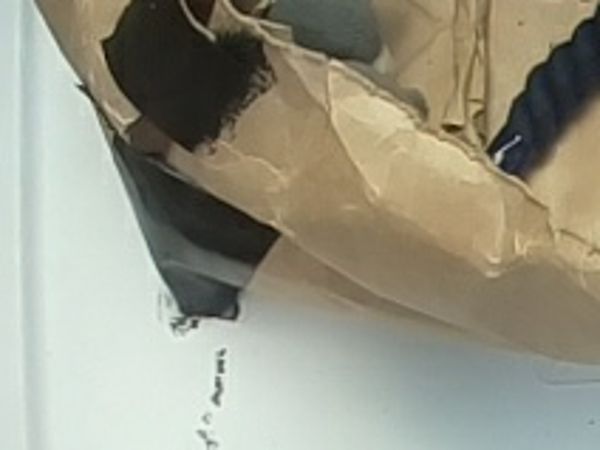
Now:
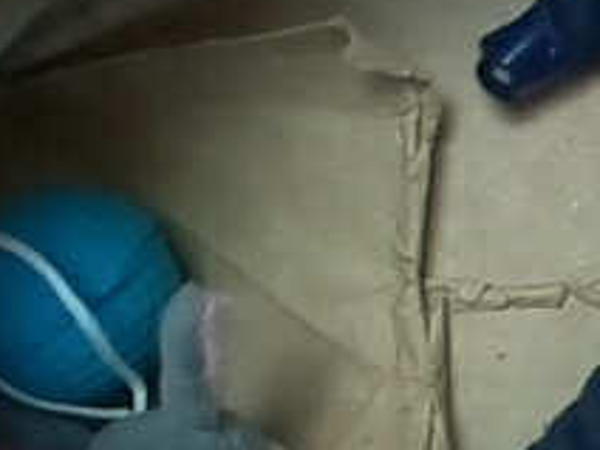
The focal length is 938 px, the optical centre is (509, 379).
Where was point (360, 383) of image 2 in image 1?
[429, 28]
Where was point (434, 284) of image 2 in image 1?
out of view
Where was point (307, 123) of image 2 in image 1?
out of view
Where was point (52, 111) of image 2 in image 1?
out of view
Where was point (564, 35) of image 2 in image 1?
out of view
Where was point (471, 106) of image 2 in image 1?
out of view
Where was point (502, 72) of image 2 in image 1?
out of view
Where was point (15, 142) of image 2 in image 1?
out of view
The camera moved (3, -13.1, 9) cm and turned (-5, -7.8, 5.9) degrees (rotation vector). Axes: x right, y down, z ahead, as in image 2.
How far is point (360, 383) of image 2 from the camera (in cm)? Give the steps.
In image 1: (429, 28)
Lens distortion: small
Corrected for the turn = (429, 28) rotated by (5, 7.8, -5.9) degrees = (515, -63)
Shift in y = -63 - 383 = -446 px
Pixels from centre = -63 - 379 = -442 px
Depth = (focal length * move down - pixels from centre * move ahead) / shift = (938 * (-13.1) - (-442) * 9) / (-446) = (-12287.8 - (-3978)) / (-446) = -8309.8 / (-446) = 18.6 cm
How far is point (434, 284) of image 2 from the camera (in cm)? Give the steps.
In image 1: out of view, so can't triangulate
Depth by eye ~ 18.2 cm
